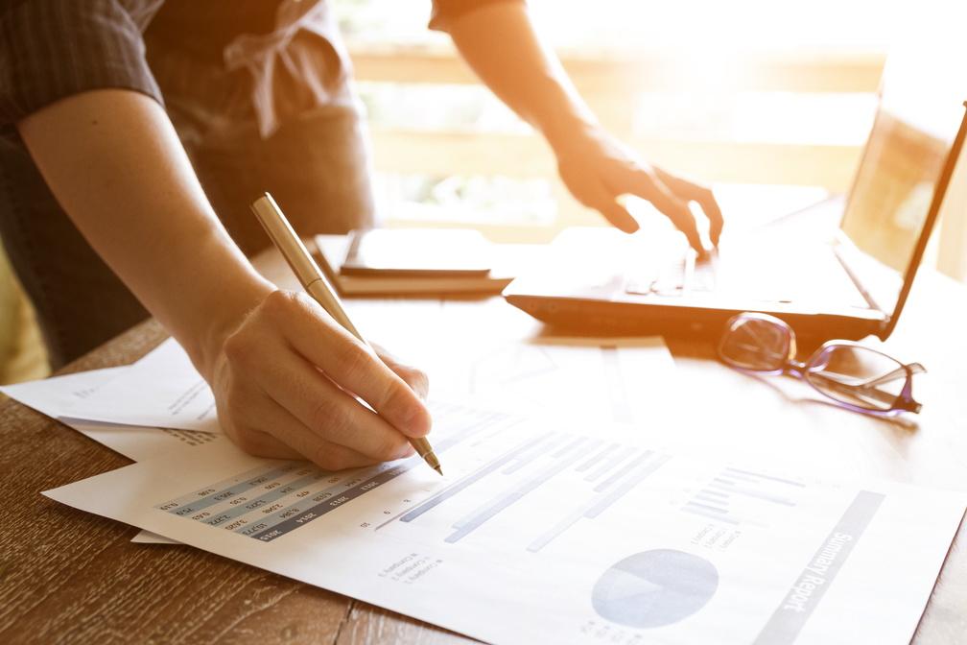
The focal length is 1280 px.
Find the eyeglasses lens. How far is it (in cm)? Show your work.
Location: (858, 376)
Opposite edges: (808, 366), (902, 387)
Size in pixels = √((902 - 808)² + (387 - 366)²) = 96 px
True size ≈ 4.8 cm
Distance from the camera = focal length × true size / size in pixels = 1280 × 4.8 / 96 = 64.0 cm
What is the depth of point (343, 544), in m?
0.483
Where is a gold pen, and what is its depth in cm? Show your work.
Location: (318, 285)
Opposite edges: (259, 199), (441, 473)
Size in pixels = √((441 - 259)² + (473 - 199)²) = 329 px
True size ≈ 14.8 cm
Distance from the camera = focal length × true size / size in pixels = 1280 × 14.8 / 329 = 57.6 cm
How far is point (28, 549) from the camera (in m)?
0.487
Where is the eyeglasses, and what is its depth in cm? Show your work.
Location: (823, 368)
Opposite edges: (724, 335), (920, 404)
Size in pixels = √((920 - 724)² + (404 - 335)²) = 208 px
True size ≈ 10.5 cm
Distance from the camera = focal length × true size / size in pixels = 1280 × 10.5 / 208 = 64.6 cm
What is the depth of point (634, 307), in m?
0.694
